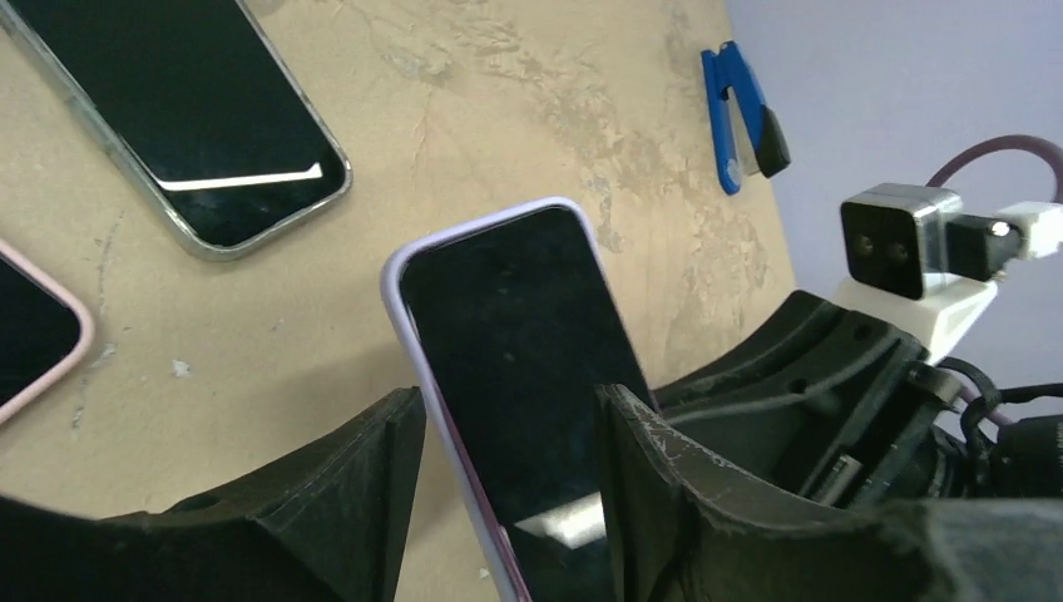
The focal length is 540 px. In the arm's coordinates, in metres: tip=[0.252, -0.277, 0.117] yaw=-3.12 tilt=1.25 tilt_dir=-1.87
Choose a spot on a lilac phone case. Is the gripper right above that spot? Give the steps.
Lilac phone case: at (485, 523)
Going straight down, the gripper lands at: (461, 403)
Offset right in the image ≈ 0.013 m
Offset up in the image ≈ -0.035 m
Image right, in the arm's axes = (cos(yaw), sin(yaw)) = (cos(-3.12), sin(-3.12)) = (-1.000, -0.022)
Image up, in the arm's axes = (-sin(yaw), cos(yaw)) = (0.022, -1.000)
Move = offset right · image right + offset up · image up = 0.013 · (-1.000, -0.022) + (-0.035) · (0.022, -1.000) = (-0.014, 0.035) m
Target = tip + move = (0.252, -0.277) + (-0.014, 0.035) = (0.238, -0.242) m
Length of the move = √((-0.014)² + 0.035²) = 0.038 m
Lined up (within 0.02 m)? 0.038 ≥ 0.02, so no
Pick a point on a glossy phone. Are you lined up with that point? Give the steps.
Glossy phone: at (45, 322)
Going straight down, the gripper lands at: (461, 403)
Offset right in the image ≈ -0.099 m
Offset up in the image ≈ 0.020 m
Image right, in the arm's axes = (cos(yaw), sin(yaw)) = (cos(-3.12), sin(-3.12)) = (-1.000, -0.022)
Image up, in the arm's axes = (-sin(yaw), cos(yaw)) = (0.022, -1.000)
Move = offset right · image right + offset up · image up = -0.099 · (-1.000, -0.022) + 0.020 · (0.022, -1.000) = (0.099, -0.018) m
Target = tip + move = (0.252, -0.277) + (0.099, -0.018) = (0.351, -0.295) m
Length of the move = √(0.099² + (-0.018)²) = 0.101 m
Lined up (within 0.02 m)? 0.101 ≥ 0.02, so no
